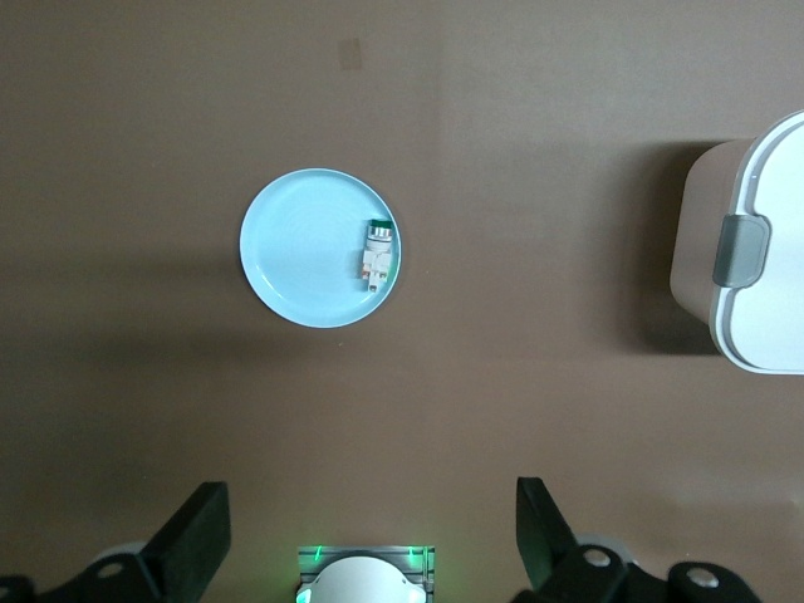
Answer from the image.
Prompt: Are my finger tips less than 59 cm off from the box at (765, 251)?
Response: yep

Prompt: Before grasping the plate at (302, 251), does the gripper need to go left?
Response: yep

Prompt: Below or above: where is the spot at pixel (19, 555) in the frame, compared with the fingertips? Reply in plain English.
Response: The spot at pixel (19, 555) appears below the fingertips in the frame.

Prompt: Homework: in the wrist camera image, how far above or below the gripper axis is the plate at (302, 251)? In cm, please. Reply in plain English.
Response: About 9.1 cm up.

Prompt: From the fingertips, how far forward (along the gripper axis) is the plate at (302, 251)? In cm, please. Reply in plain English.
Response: Roughly 42.0 cm.

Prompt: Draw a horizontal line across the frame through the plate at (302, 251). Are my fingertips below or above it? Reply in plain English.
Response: The fingertips appear below the plate at (302, 251) in the frame.

